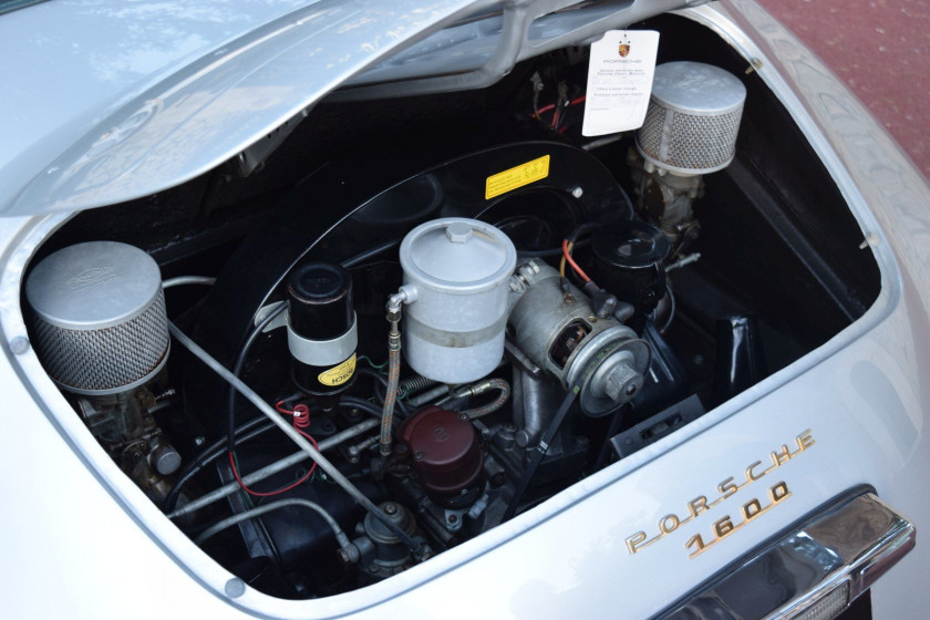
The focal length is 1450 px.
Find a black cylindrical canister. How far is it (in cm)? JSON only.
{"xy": [321, 328], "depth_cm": 127.9}
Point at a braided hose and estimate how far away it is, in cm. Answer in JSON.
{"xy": [390, 399], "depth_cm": 133.7}
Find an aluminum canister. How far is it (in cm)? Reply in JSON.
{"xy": [455, 297], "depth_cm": 129.2}
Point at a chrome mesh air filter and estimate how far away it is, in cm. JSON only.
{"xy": [99, 317], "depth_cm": 119.0}
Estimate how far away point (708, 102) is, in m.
1.517
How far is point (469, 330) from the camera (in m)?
1.319
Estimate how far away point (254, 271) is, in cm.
134.7
